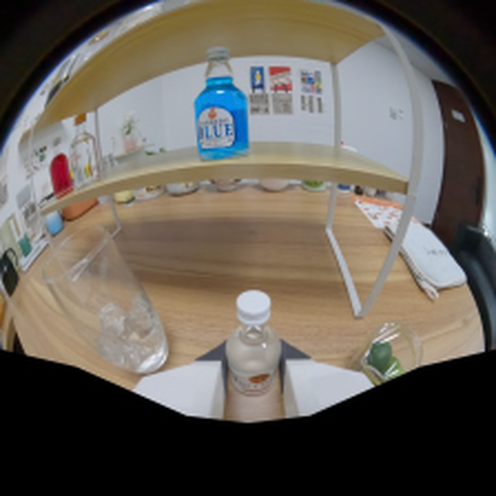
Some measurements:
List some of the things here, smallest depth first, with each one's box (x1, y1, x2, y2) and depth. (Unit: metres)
- clear glass with ice: [42, 226, 168, 374], 0.075 m
- clear glass bottle: [195, 46, 250, 159], 0.102 m

